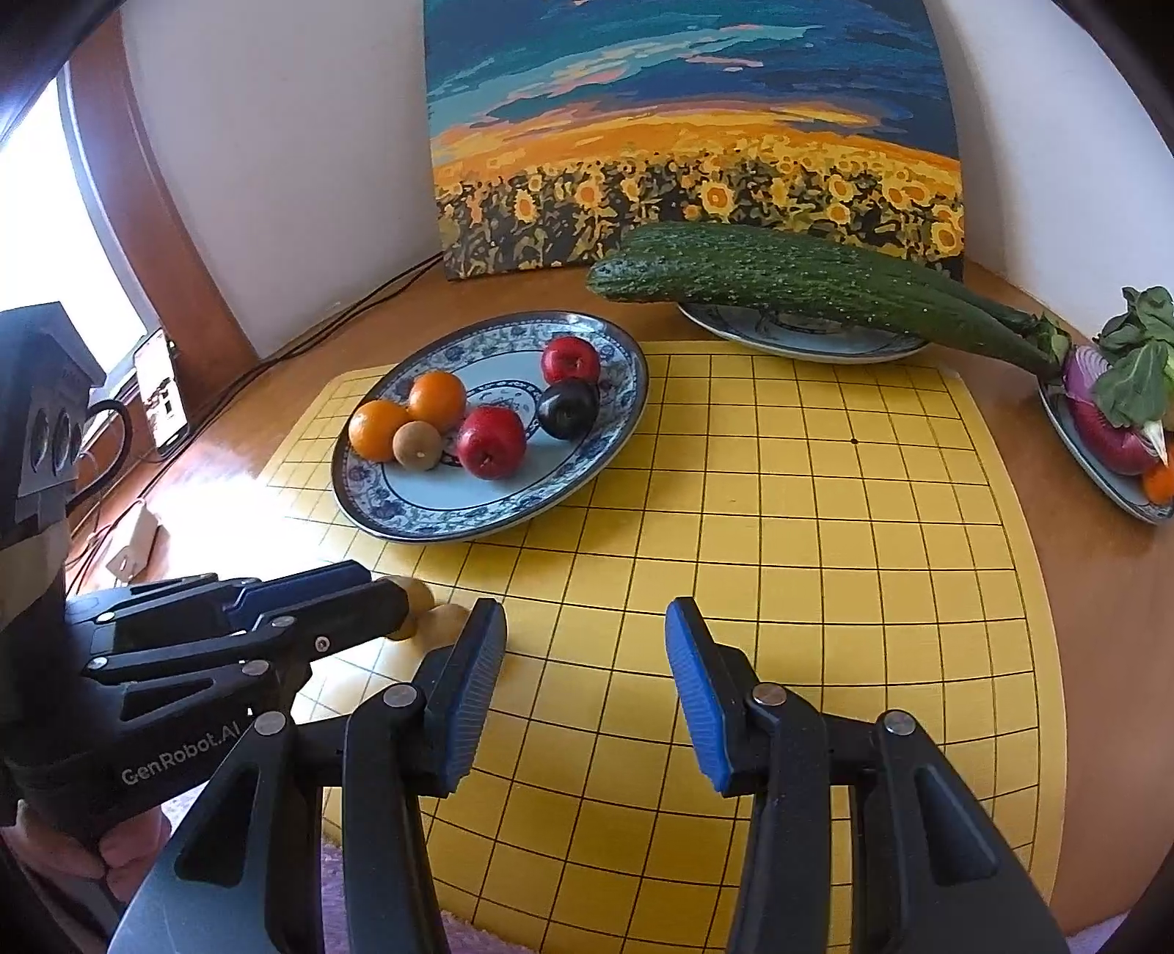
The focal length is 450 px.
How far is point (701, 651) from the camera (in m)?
0.092
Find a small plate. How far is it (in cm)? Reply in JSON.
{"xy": [808, 339], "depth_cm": 22.5}
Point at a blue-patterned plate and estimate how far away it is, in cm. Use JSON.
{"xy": [495, 356], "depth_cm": 27.1}
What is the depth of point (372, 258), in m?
0.450
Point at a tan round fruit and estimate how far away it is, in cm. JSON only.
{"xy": [417, 445], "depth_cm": 20.3}
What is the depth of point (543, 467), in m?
0.200
